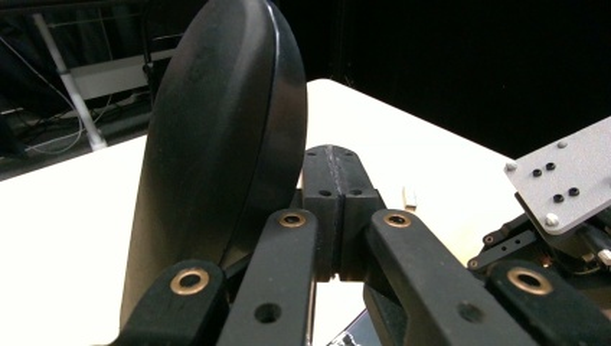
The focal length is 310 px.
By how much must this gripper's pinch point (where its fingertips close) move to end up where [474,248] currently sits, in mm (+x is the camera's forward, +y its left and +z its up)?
(207, -164, -75)

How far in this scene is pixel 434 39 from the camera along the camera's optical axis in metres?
1.090

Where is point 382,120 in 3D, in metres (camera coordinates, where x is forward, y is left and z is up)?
(0.533, -0.131, 0.090)

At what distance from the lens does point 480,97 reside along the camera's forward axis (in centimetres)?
101.9

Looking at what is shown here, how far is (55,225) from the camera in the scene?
342 mm

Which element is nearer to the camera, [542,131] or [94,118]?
[542,131]

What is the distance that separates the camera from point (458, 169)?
1.393 feet

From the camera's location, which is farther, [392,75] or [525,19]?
[392,75]

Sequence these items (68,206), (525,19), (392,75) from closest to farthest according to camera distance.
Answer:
1. (68,206)
2. (525,19)
3. (392,75)

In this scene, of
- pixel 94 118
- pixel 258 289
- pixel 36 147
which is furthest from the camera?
pixel 94 118

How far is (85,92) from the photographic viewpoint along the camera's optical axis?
150.5cm

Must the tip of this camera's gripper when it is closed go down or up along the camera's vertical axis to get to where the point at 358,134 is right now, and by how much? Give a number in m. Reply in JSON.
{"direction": "up", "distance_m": 0.062}

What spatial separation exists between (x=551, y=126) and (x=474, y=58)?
0.303 meters

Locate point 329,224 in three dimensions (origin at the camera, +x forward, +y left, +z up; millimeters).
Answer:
(83, -6, -14)

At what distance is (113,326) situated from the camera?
0.839 feet

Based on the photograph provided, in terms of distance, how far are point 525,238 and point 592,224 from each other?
0.052 m

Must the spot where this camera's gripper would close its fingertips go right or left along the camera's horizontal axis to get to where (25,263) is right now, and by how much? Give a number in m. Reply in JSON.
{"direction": "left", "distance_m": 0.284}

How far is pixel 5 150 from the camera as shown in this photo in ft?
4.118

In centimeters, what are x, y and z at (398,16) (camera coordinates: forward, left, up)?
(118.6, -35.4, 59.6)

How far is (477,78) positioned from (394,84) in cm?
37.4

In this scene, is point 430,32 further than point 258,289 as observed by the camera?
Yes

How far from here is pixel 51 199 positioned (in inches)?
14.72

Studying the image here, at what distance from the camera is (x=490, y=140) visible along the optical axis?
1039mm

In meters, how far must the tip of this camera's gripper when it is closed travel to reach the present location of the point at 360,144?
0.369

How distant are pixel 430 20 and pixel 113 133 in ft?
5.423

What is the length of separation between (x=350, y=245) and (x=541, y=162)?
166 millimetres

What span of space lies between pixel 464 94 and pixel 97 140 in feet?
5.373
